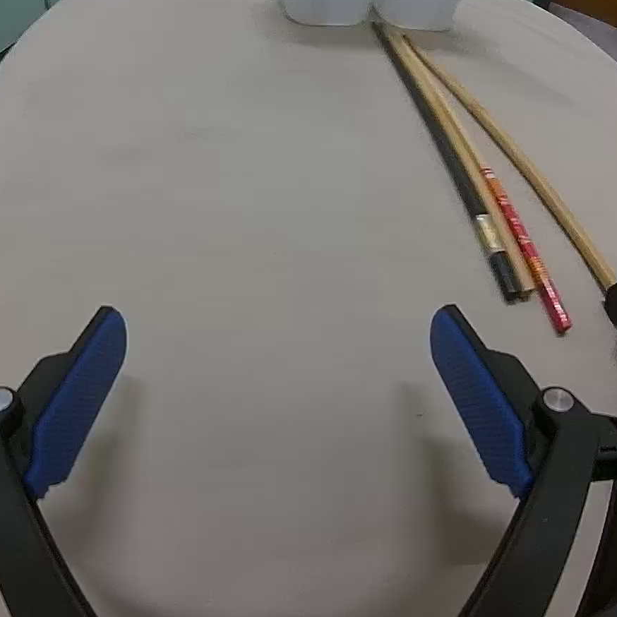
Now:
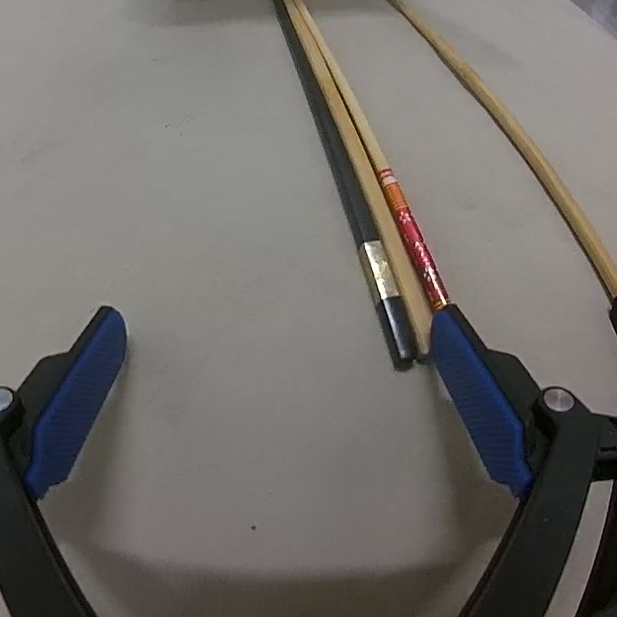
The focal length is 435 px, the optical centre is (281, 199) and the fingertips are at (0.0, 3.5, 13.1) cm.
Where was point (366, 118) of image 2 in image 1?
[464, 132]
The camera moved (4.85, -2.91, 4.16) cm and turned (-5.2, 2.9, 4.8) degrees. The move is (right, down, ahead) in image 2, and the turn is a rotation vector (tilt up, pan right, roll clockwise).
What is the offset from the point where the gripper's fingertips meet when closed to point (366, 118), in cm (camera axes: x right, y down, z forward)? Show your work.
Match in image 1: (464, 132)
Lens distortion: too large to triangulate
Estimated depth ~ 17.5 cm
Right of the camera ~ 3.5 cm
Down from the camera ~ -3.4 cm
From the fingertips = (right, down, depth) - fingertips = (3.5, -3.4, 17.5) - (0.0, 3.5, 13.1) = (3.5, -6.9, 4.4) cm
Is that point where the fingertips would close? no
